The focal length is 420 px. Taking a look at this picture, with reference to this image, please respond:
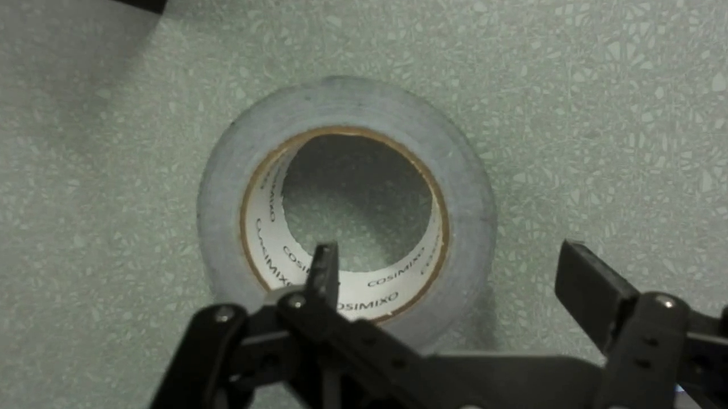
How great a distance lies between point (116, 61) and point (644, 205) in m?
0.26

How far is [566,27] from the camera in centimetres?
18.3

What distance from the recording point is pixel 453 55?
190 mm

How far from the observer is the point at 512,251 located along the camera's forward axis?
210 millimetres

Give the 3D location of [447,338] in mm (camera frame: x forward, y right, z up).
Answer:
(225, 44, -72)

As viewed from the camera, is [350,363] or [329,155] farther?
[329,155]

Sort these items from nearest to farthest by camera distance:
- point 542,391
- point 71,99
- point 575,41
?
point 542,391, point 575,41, point 71,99

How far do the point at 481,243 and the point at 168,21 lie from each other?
175 mm

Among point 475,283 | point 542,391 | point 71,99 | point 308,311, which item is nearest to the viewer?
point 542,391

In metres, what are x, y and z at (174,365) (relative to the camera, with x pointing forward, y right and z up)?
(0.091, -0.042, -0.035)

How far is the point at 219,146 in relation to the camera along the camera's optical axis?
0.518 ft

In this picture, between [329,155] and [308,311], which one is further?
[329,155]

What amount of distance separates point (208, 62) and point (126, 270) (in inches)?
4.89

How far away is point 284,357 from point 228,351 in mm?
23

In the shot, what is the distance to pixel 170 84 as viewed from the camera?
205 mm

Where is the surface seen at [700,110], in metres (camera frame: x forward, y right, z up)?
(0.187, 0.149, 0.043)

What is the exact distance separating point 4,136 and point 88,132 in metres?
0.05

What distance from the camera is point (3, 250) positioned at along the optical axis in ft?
0.78

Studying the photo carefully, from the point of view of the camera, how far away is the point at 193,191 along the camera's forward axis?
0.22m

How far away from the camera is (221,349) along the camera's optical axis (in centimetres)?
9.6

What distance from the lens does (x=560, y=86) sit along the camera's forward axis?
7.45 inches

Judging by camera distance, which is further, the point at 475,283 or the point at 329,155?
the point at 329,155

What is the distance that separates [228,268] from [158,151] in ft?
0.28
